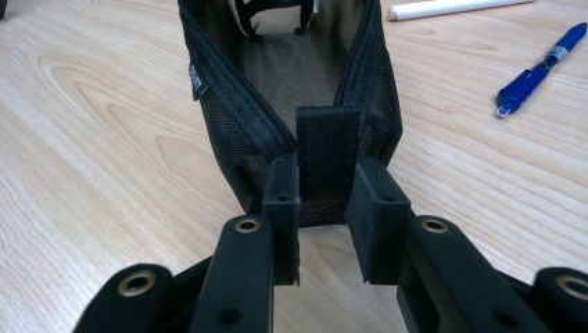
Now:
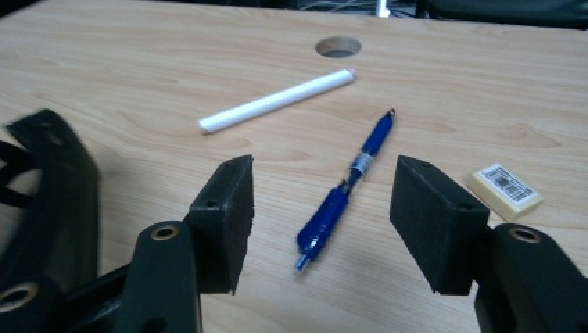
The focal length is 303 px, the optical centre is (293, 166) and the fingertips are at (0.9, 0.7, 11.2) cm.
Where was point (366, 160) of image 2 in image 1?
[563, 52]
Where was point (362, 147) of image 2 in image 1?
[557, 43]
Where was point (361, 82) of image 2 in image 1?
[542, 3]
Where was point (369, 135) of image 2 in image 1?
[560, 38]
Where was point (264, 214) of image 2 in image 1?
[459, 79]
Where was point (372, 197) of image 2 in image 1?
[563, 83]
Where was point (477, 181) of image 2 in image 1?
out of view
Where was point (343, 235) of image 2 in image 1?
[537, 103]
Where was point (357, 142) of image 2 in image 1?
[543, 45]
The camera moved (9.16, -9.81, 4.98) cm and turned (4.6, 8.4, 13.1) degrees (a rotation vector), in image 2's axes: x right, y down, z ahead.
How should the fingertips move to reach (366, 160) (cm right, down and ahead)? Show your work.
In image 1: (563, 52)
Lens distortion: small
With the camera's turn undone = (563, 52) rotated by (-4.6, -8.4, -13.1) degrees = (461, 43)
Parallax in y = 43 - 160 = -117 px
Pixels from centre = 43 - 166 = -123 px
Depth = (focal length * move down - pixels from centre * move ahead) / parallax = (303 * (-9.81) - (-123) * 4.98) / (-117) = (-2972.43 - (-612.54)) / (-117) = -2359.89 / (-117) = 20.2 cm
Right of the camera = (x - centre x) * depth / focal length = (366 - 293) * 20.2 / 303 = 4.9 cm
Down from the camera = (y - centre y) * depth / focal length = (160 - 166) * 20.2 / 303 = -0.4 cm
From the fingertips = (right, down, depth) - fingertips = (4.9, -0.4, 20.2) - (0.9, 0.7, 11.2) = (4.0, -1.1, 9.0) cm
Between the fingers? no
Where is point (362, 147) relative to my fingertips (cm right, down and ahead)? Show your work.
In image 1: (557, 43)
Lens distortion: small
With the camera's turn undone = (557, 43) rotated by (-4.6, -8.4, -13.1) degrees = (454, 36)
Parallax in y = 36 - 147 = -111 px
Pixels from centre = 36 - 166 = -130 px
Depth = (focal length * move down - pixels from centre * move ahead) / parallax = (303 * (-9.81) - (-130) * 4.98) / (-111) = (-2972.43 - (-647.4)) / (-111) = -2325.03 / (-111) = 20.9 cm
Right of the camera = (x - centre x) * depth / focal length = (362 - 293) * 20.9 / 303 = 4.8 cm
Down from the camera = (y - centre y) * depth / focal length = (147 - 166) * 20.9 / 303 = -1.3 cm
From the fingertips = (right, down, depth) - fingertips = (4.8, -1.3, 20.9) - (0.9, 0.7, 11.2) = (3.9, -2.0, 9.7) cm
Between the fingers? no
